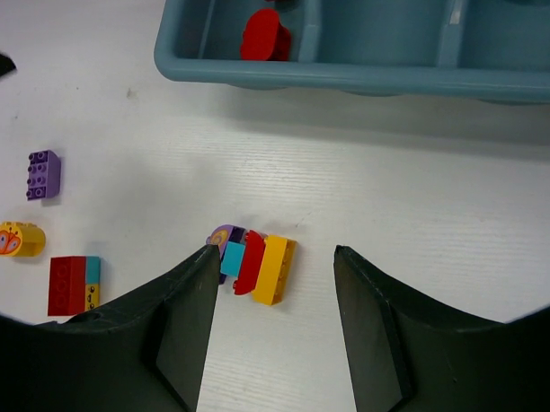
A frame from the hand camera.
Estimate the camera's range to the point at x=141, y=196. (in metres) ~0.415 metres.
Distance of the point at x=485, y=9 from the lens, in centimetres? ~32.6 centimetres.
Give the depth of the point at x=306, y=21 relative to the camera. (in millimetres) ~323 millimetres.
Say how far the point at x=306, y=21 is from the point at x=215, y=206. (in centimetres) ~20.4 centimetres.
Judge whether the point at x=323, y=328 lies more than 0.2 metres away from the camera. Yes.
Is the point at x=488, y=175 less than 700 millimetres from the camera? Yes.
